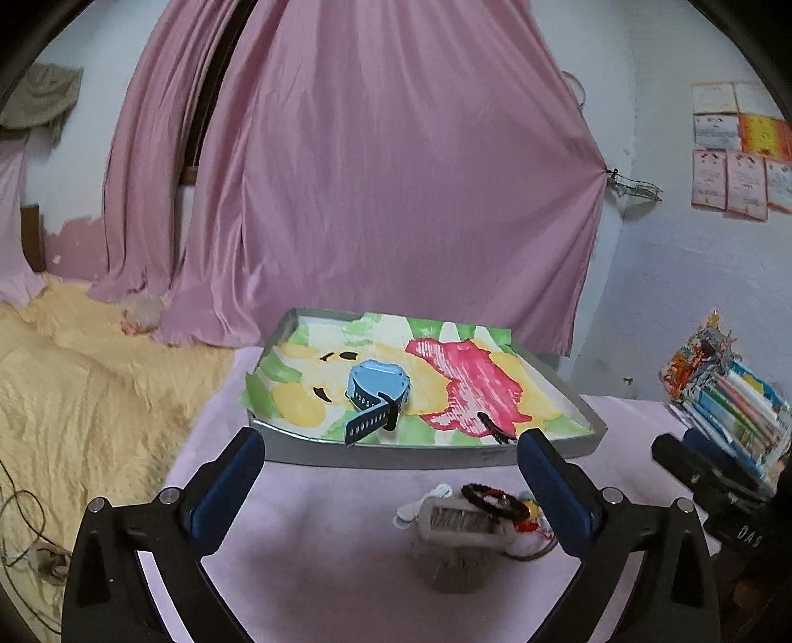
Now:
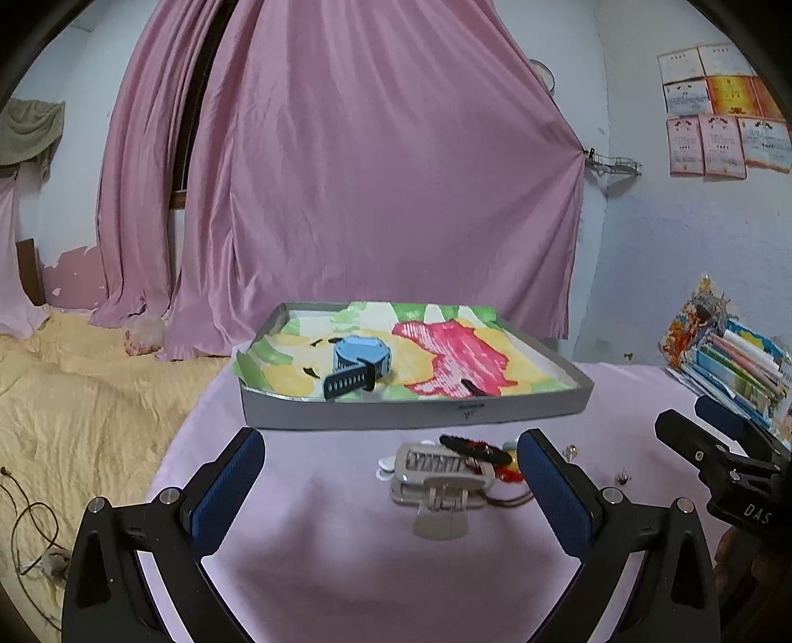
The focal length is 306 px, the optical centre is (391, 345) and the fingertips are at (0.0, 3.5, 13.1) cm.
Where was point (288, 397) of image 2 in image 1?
[303, 435]
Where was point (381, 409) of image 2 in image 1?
[402, 452]
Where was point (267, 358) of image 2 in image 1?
[275, 375]
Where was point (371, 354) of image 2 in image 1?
[392, 387]
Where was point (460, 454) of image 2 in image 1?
[481, 509]
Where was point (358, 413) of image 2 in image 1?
[376, 456]
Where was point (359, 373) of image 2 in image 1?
[381, 412]
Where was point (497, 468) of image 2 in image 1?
[516, 523]
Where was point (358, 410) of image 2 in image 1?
[376, 453]
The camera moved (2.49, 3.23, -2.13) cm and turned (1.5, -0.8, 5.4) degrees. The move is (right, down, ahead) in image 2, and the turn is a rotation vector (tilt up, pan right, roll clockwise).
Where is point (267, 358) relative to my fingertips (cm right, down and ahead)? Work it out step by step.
Same point in image 1: (275, 375)
Lens distortion: small
Corrected for the turn = (275, 375) rotated by (-1.5, 0.8, -5.4) degrees = (283, 394)
Parallax in y = 394 - 358 = 36 px
Pixels from centre = 394 - 345 = 49 px
Depth = (focal length * move down - pixels from centre * move ahead) / parallax = (306 * 3.23 - 49 * (-2.13)) / 36 = (988.38 - (-104.37)) / 36 = 1092.75 / 36 = 30.4 cm
Right of the camera ≈ -13.1 cm
Down from the camera ≈ 1.4 cm
Offset = (right, down, depth) - fingertips = (-13.1, 1.4, 30.4) - (0.0, 3.5, 13.1) = (-13.1, -2.1, 17.3) cm
Would the fingertips close on that exact spot? no
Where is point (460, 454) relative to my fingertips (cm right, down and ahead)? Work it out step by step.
Same point in image 1: (481, 509)
Lens distortion: too large to triangulate
Depth ≈ 18.1 cm
Right of the camera ≈ 4.3 cm
Down from the camera ≈ 6.9 cm
Offset = (right, down, depth) - fingertips = (4.3, 6.9, 18.1) - (0.0, 3.5, 13.1) = (4.3, 3.4, 5.0) cm
Would the fingertips close on that exact spot? no
